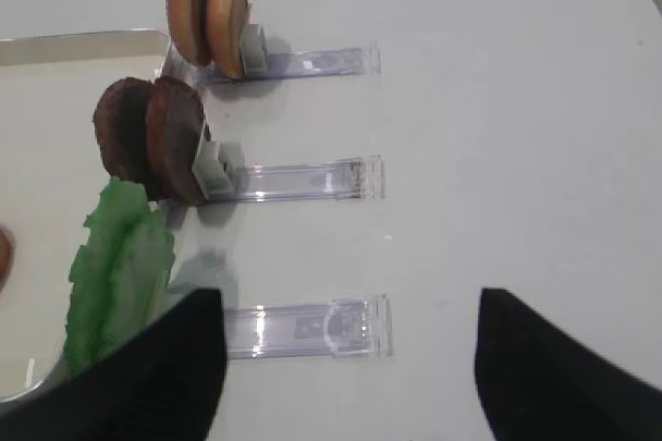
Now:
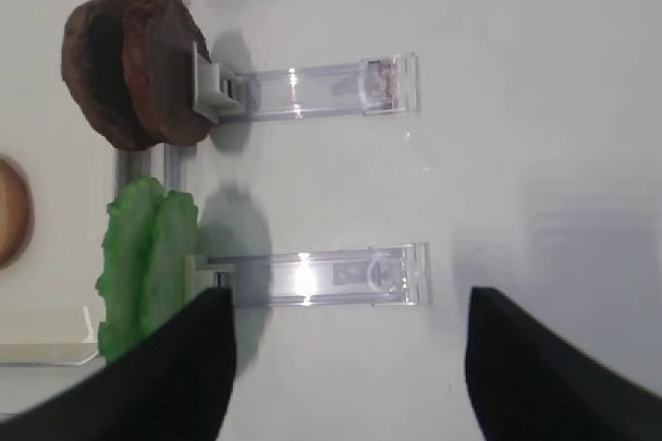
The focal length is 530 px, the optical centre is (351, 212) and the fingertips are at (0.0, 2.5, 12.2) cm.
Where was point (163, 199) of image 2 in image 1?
[139, 218]
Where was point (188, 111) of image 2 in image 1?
[188, 167]
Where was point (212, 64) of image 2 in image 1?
[215, 142]
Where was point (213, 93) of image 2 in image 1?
[212, 160]
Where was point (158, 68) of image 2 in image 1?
[174, 123]
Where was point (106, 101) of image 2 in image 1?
[122, 144]
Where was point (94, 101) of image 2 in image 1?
[113, 140]
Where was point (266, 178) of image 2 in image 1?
[243, 248]
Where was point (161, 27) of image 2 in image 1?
[182, 98]
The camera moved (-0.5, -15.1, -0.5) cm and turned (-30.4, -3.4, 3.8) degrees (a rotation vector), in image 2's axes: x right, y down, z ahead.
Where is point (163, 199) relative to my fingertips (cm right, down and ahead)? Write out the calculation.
Same point in image 1: (139, 218)
Lens distortion: small
With the camera's turn undone = (139, 218) rotated by (30.4, 3.4, -3.8) degrees = (139, -71)
Disparity in y = -71 - 199 = -270 px
Pixels from centre = -71 - 212 = -283 px
Depth = (focal length * move down - pixels from centre * move ahead) / disparity = (530 * (-15.1) - (-283) * (-0.5)) / (-270) = (-8003 - 141.5) / (-270) = -8144.5 / (-270) = 30.2 cm
Right of the camera = (x - centre x) * depth / focal length = (163 - 351) * 30.2 / 530 = -10.7 cm
Down from the camera = (y - centre y) * depth / focal length = (199 - 212) * 30.2 / 530 = -0.7 cm
Offset = (right, down, depth) - fingertips = (-10.7, -0.7, 30.2) - (0.0, 2.5, 12.2) = (-10.7, -3.2, 18.0) cm
If I closed now, would that point be between the fingertips? no
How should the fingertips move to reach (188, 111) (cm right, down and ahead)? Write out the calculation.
Same point in image 1: (188, 167)
Lens distortion: small
With the camera's turn undone = (188, 167) rotated by (30.4, 3.4, -3.8) degrees = (178, -145)
Disparity in y = -145 - 111 = -256 px
Pixels from centre = -145 - 212 = -357 px
Depth = (focal length * move down - pixels from centre * move ahead) / disparity = (530 * (-15.1) - (-357) * (-0.5)) / (-256) = (-8003 - 178.5) / (-256) = -8181.5 / (-256) = 32.0 cm
Right of the camera = (x - centre x) * depth / focal length = (188 - 351) * 32.0 / 530 = -9.8 cm
Down from the camera = (y - centre y) * depth / focal length = (111 - 212) * 32.0 / 530 = -6.1 cm
Offset = (right, down, depth) - fingertips = (-9.8, -6.1, 32.0) - (0.0, 2.5, 12.2) = (-9.8, -8.6, 19.8) cm
If I closed now, would that point be between the fingertips? no
